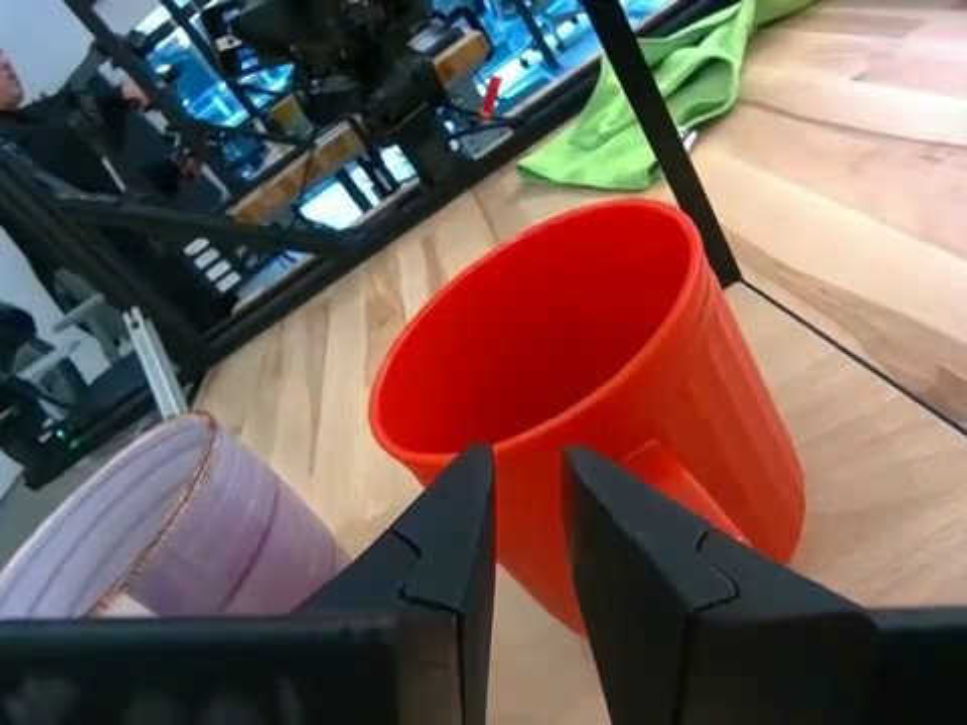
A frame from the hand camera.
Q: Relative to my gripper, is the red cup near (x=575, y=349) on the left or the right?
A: Should be right.
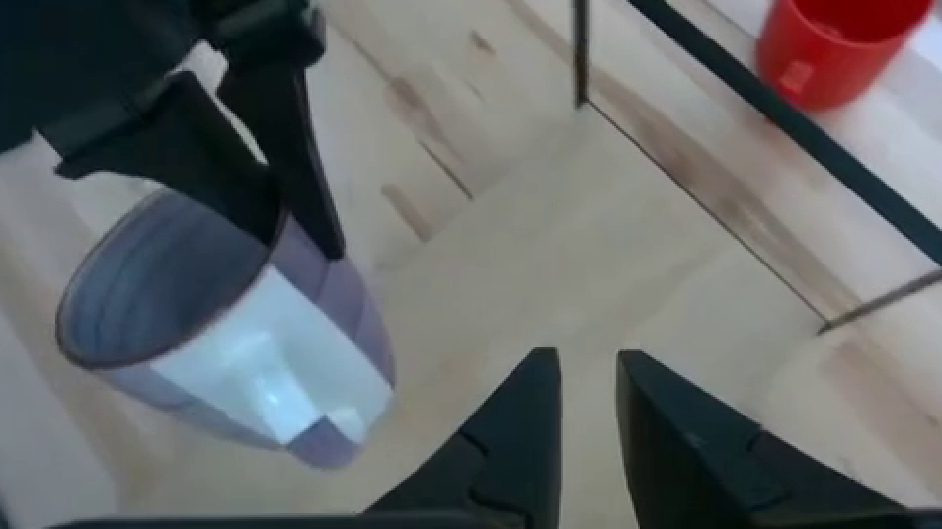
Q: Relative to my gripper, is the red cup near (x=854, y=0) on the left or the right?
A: Should be right.
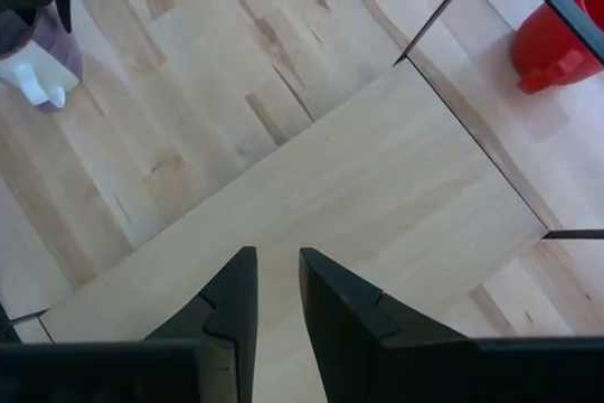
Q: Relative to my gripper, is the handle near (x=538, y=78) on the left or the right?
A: Should be right.
